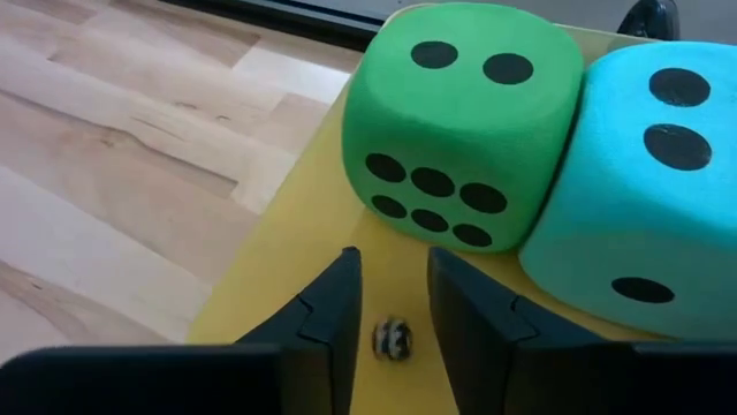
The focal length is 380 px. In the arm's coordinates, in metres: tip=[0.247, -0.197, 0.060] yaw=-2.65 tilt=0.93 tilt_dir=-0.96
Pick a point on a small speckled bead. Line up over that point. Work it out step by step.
Small speckled bead: at (392, 338)
Where the gripper would land: (414, 329)
Gap right in the image ~ -0.009 m
Gap up in the image ~ -0.004 m
Image right, in the arm's axes = (cos(yaw), sin(yaw)) = (cos(-2.65), sin(-2.65)) = (-0.882, -0.472)
Image up, in the arm's axes = (-sin(yaw), cos(yaw)) = (0.472, -0.882)
Move = gap right * image right + gap up * image up = -0.009 * (-0.882, -0.472) + (-0.004) * (0.472, -0.882) = (0.006, 0.008) m
Goal = tip + move = (0.247, -0.197) + (0.006, 0.008) = (0.253, -0.189) m
Distance to move = sqrt(0.006**2 + 0.008**2) = 0.010 m
Lined up already (within 0.02 m)? 0.010 < 0.02, so yes
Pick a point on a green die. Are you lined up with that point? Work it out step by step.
Green die: at (462, 127)
Where the gripper would land: (414, 329)
Gap right in the image ~ 0.023 m
Gap up in the image ~ 0.043 m
Image right, in the arm's axes = (cos(yaw), sin(yaw)) = (cos(-2.65), sin(-2.65)) = (-0.882, -0.472)
Image up, in the arm's axes = (-sin(yaw), cos(yaw)) = (0.472, -0.882)
Move = gap right * image right + gap up * image up = 0.023 * (-0.882, -0.472) + 0.043 * (0.472, -0.882) = (0.000, -0.049) m
Goal = tip + move = (0.247, -0.197) + (0.000, -0.049) = (0.247, -0.246) m
Distance to move = sqrt(0.000**2 + (-0.049)**2) = 0.049 m
Lined up (within 0.02 m)? 0.049 >= 0.02, so no
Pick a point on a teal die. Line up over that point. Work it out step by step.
Teal die: at (633, 197)
Where the gripper would land: (414, 329)
Gap right in the image ~ 0.068 m
Gap up in the image ~ 0.016 m
Image right, in the arm's axes = (cos(yaw), sin(yaw)) = (cos(-2.65), sin(-2.65)) = (-0.882, -0.472)
Image up, in the arm's axes = (-sin(yaw), cos(yaw)) = (0.472, -0.882)
Move = gap right * image right + gap up * image up = 0.068 * (-0.882, -0.472) + 0.016 * (0.472, -0.882) = (-0.052, -0.046) m
Goal = tip + move = (0.247, -0.197) + (-0.052, -0.046) = (0.195, -0.243) m
Distance to move = sqrt((-0.052)**2 + (-0.046)**2) = 0.069 m
Lined up already (within 0.02 m)? 0.069 >= 0.02, so no
